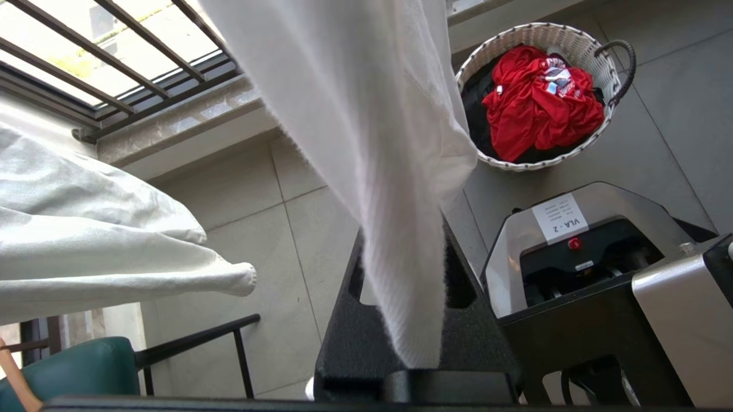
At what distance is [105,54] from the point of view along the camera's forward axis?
0.973 metres

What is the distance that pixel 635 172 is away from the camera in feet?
3.688

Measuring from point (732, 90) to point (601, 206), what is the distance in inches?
25.68

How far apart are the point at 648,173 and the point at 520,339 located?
1136 mm

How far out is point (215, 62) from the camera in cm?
116.0

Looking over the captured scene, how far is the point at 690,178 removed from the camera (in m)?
1.085

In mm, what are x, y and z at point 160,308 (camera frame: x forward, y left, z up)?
(1446, 807, -385)

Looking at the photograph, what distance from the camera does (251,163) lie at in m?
1.436

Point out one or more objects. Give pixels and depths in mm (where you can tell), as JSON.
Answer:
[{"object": "garment", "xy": [371, 114]}, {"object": "laundry basket", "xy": [539, 99], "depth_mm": 867}]

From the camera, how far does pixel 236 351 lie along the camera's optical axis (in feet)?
4.416

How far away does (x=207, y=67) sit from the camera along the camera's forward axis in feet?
3.820

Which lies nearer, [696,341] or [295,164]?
[696,341]

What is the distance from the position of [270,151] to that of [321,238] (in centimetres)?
39.5

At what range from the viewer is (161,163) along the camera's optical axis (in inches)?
54.41

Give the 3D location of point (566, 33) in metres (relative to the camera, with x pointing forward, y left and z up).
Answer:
(0.917, -0.498, 0.442)

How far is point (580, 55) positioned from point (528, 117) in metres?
0.228

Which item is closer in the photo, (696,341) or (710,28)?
(696,341)

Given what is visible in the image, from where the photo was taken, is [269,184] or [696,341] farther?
[269,184]
